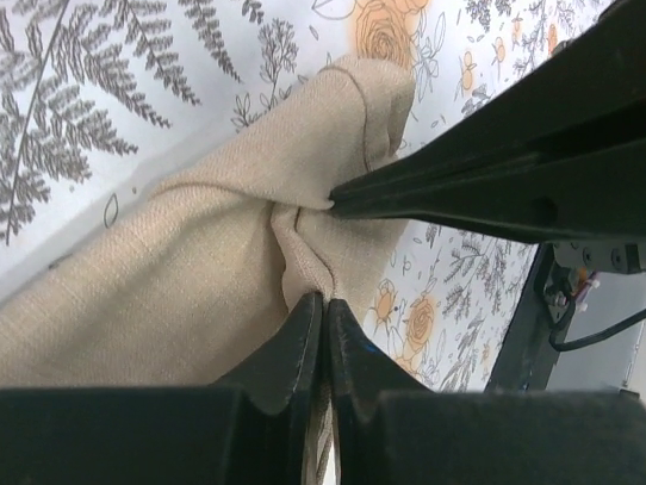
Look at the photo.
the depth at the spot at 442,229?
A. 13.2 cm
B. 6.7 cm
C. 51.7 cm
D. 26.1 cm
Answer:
D
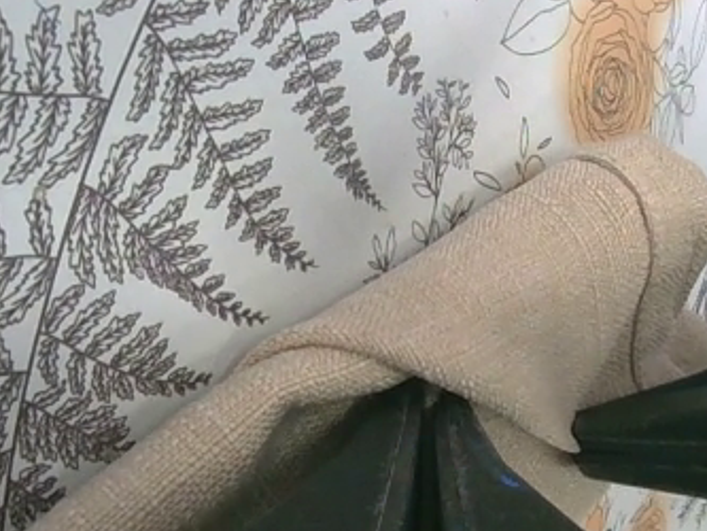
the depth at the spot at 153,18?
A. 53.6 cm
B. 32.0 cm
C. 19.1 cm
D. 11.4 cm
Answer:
D
